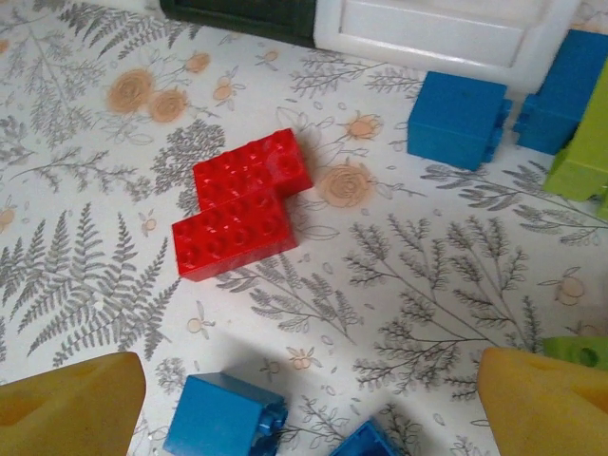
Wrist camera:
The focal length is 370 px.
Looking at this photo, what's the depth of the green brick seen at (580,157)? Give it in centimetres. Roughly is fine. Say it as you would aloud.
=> sixteen centimetres
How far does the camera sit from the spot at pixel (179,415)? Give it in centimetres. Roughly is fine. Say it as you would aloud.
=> sixteen centimetres
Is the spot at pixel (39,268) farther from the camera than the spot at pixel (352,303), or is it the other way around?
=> the spot at pixel (39,268)
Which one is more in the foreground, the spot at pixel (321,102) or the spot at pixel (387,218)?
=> the spot at pixel (387,218)
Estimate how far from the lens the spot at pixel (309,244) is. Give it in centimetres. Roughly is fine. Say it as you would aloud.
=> twenty-one centimetres
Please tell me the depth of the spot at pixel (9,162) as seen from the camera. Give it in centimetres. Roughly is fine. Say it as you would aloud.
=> twenty-nine centimetres
